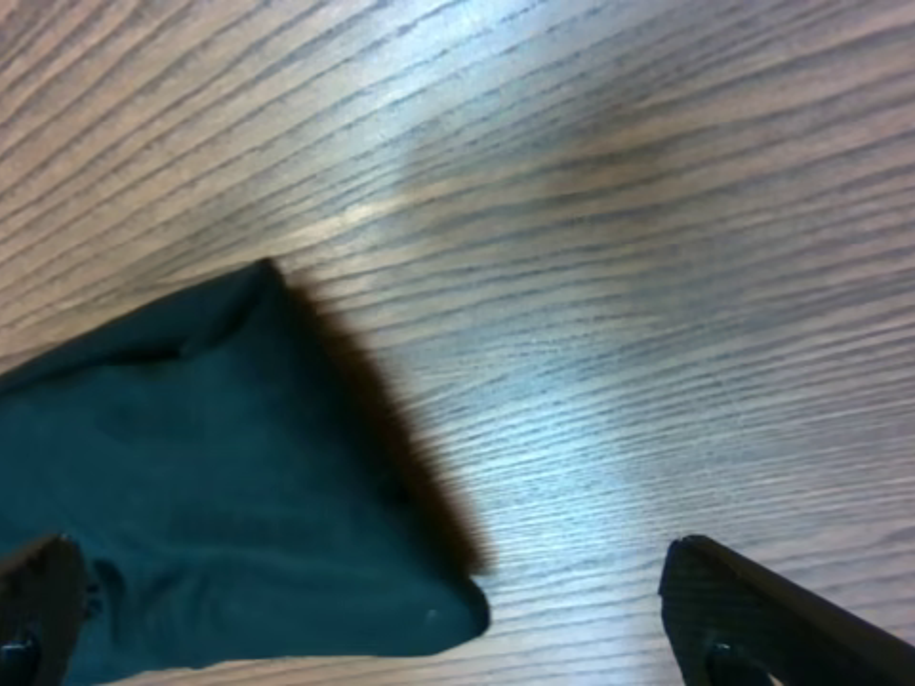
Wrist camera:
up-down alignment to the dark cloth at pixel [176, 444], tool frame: down by 6.1 cm
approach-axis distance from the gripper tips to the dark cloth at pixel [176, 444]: 12.3 cm
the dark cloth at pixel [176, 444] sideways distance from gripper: left by 7.4 cm
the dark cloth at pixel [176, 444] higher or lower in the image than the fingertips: higher
